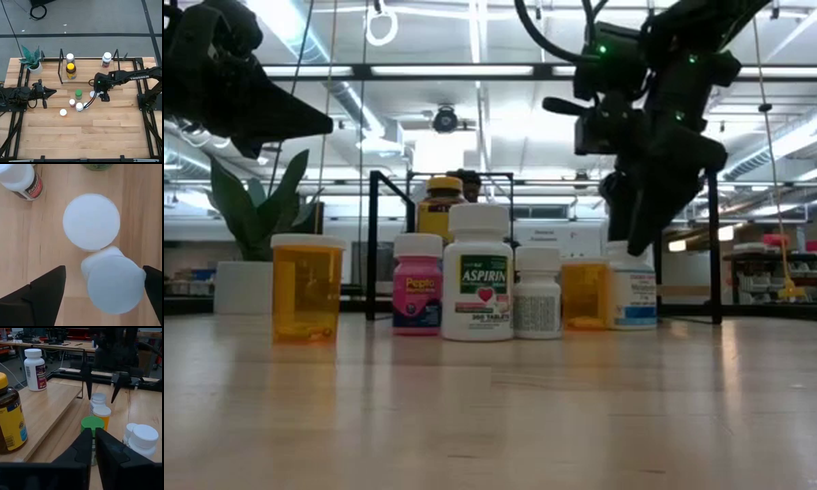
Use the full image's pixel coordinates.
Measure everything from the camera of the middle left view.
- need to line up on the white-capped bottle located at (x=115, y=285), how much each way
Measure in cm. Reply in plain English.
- The offset is 0.4 centimetres to the right and 0.1 centimetres down.
